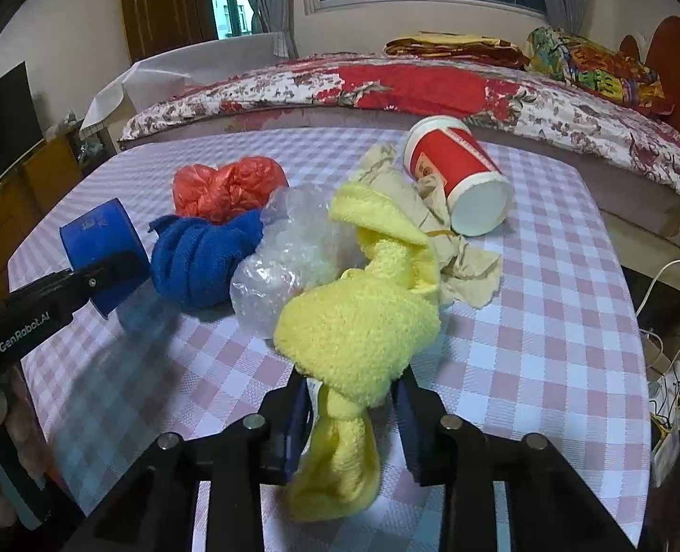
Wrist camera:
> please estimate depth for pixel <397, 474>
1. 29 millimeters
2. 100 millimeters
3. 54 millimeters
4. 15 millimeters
2. 100 millimeters
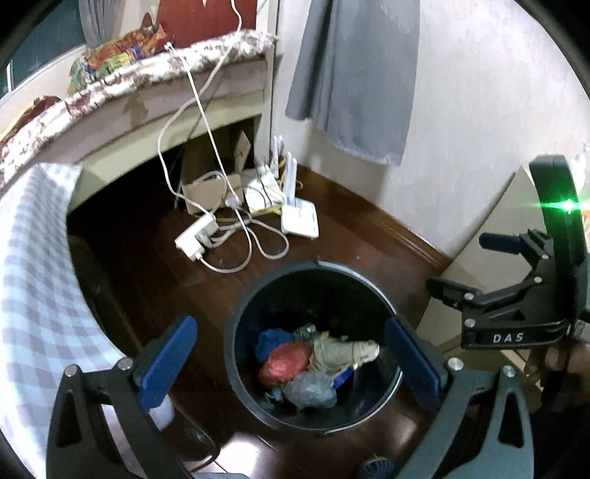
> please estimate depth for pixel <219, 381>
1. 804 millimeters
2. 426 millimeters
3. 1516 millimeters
2. 426 millimeters
